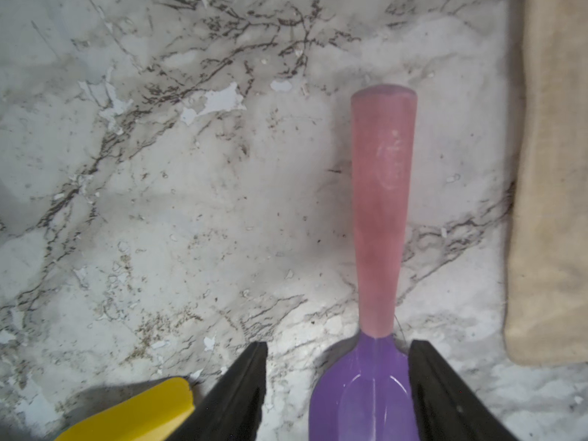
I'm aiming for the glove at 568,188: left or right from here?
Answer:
right
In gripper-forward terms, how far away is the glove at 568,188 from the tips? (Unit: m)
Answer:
0.054 meters
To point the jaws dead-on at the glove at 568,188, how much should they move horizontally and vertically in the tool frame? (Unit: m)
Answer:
0.116 meters right, then 0.045 meters up
